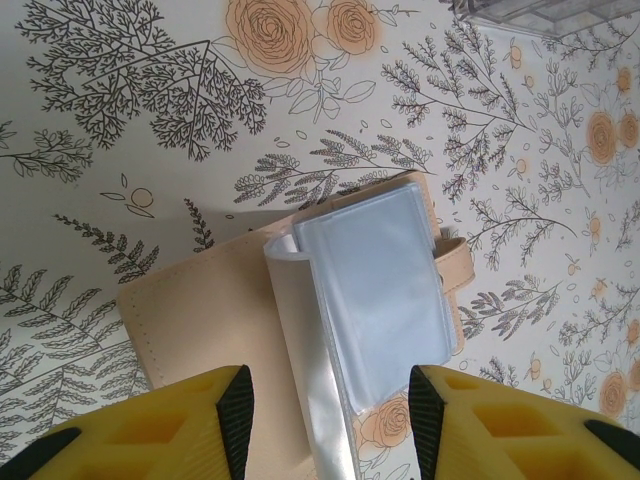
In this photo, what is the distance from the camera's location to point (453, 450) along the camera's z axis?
6.3 cm

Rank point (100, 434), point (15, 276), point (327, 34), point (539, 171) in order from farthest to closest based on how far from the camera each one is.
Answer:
point (539, 171), point (327, 34), point (15, 276), point (100, 434)

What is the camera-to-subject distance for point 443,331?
0.20 m

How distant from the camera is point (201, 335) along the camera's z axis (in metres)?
0.14

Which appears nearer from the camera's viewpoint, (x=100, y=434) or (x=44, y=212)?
(x=100, y=434)

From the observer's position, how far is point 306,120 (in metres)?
0.17

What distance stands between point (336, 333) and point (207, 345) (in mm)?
60

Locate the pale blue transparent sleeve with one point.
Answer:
(375, 281)

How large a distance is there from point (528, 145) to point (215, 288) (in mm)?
216

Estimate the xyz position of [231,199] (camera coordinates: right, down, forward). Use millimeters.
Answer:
(-38, -17, 161)

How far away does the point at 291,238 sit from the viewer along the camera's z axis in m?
0.17

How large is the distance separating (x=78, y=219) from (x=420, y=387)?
12.5 centimetres

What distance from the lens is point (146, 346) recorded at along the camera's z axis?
0.413ft

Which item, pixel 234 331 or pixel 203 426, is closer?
pixel 203 426

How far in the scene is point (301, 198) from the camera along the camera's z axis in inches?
6.91

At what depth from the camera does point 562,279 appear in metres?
0.27

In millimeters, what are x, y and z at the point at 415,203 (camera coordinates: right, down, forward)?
(45, -18, 191)

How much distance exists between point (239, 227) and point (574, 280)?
0.25m
